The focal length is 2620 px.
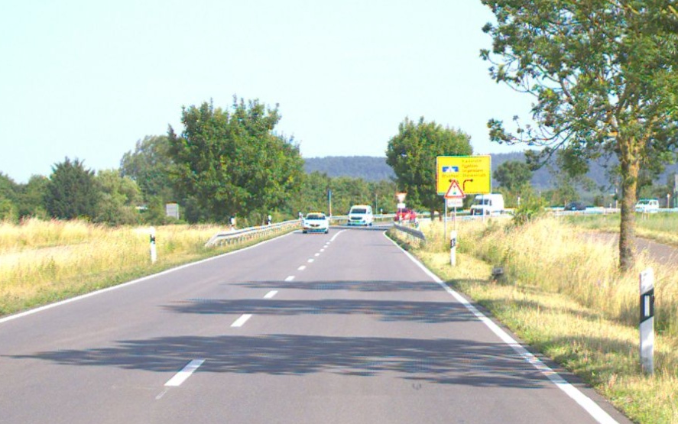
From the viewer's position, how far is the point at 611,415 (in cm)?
1919

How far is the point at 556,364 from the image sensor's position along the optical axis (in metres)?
25.7

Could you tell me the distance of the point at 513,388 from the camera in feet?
72.6

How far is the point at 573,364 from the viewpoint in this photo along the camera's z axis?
25.7 m

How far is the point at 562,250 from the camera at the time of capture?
66607 millimetres
